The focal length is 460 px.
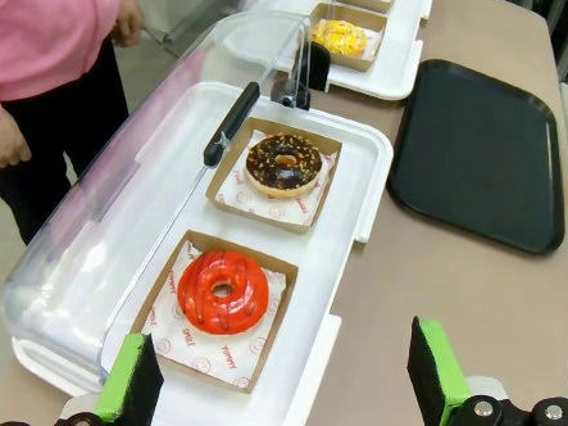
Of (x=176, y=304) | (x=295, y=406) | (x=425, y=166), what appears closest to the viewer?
(x=295, y=406)

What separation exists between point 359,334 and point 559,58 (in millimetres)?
2108

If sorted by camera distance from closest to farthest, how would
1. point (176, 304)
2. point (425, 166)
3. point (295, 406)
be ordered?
point (295, 406), point (176, 304), point (425, 166)

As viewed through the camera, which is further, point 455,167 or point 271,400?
point 455,167

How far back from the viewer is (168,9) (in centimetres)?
216.6

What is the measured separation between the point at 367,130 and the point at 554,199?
301mm

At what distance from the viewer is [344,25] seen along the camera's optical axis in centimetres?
74.0

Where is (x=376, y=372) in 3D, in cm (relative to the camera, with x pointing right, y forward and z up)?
(9.7, 45.5, -16.5)

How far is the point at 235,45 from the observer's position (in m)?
0.510

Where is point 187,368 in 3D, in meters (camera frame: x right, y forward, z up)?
(-0.092, 0.424, -0.151)

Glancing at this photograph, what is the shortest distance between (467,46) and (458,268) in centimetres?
48.7

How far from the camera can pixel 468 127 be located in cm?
67.0

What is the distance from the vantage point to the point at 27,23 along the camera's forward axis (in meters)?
0.539

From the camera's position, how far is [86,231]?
1.218 feet

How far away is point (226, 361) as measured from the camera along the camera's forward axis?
17.55 inches

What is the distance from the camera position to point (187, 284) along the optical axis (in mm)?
456

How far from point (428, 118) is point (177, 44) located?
6.466 ft

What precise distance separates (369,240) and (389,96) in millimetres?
245

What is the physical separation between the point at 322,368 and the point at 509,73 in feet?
2.137

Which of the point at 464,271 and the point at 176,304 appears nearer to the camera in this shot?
the point at 176,304

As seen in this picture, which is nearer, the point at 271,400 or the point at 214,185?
the point at 271,400

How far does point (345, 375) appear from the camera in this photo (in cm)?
45.1

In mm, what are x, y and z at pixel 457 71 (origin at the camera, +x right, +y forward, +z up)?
(301, 739, 244)
